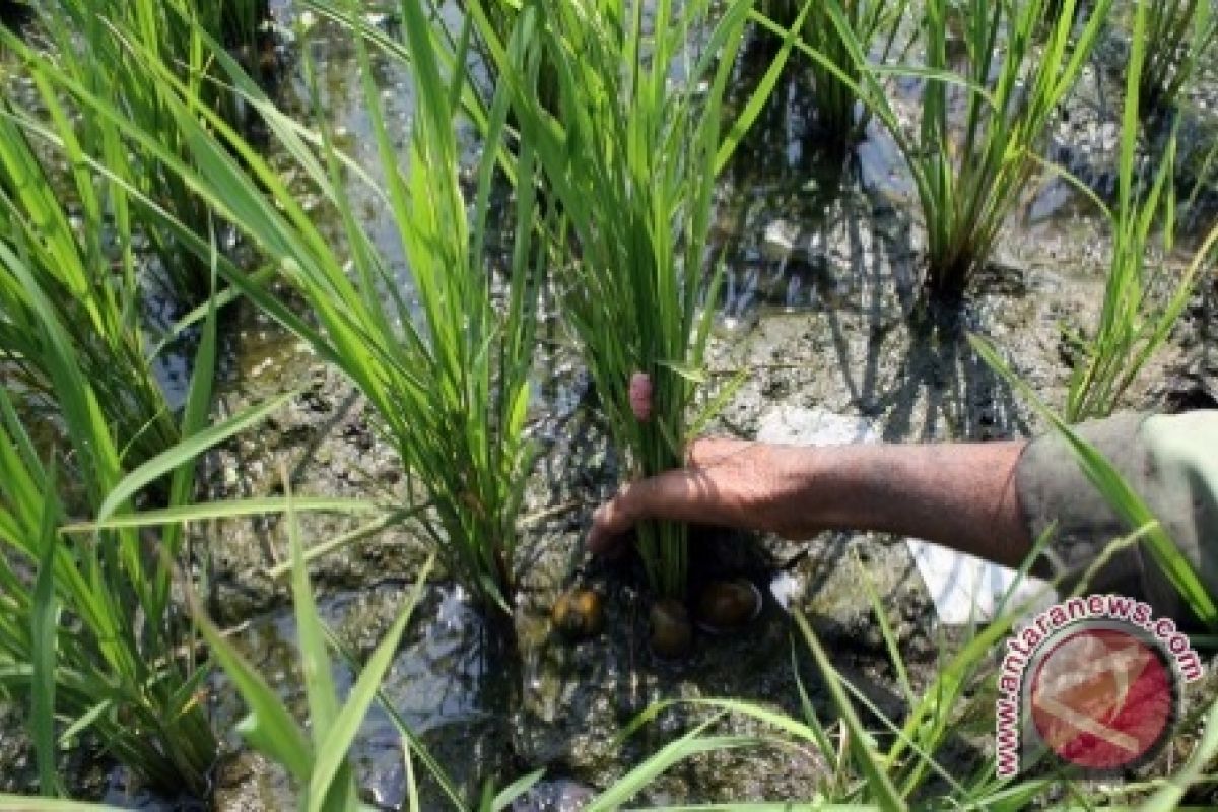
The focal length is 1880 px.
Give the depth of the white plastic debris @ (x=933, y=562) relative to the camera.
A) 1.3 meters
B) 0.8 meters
A) 1.3 meters
